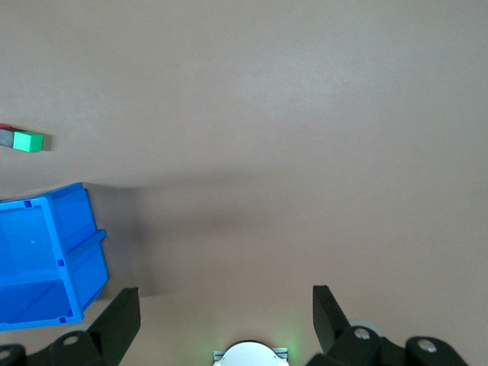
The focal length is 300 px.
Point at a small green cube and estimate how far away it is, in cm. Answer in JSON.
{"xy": [26, 141], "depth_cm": 59.8}
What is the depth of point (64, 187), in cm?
59.3
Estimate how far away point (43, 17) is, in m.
0.582
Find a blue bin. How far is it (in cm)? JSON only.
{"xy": [53, 290], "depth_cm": 66.1}
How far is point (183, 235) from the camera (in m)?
0.671
